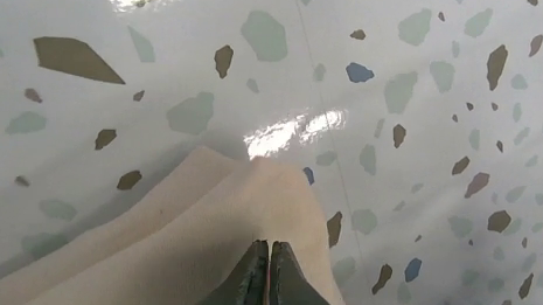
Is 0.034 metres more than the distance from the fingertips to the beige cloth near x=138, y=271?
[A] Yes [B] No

[B]

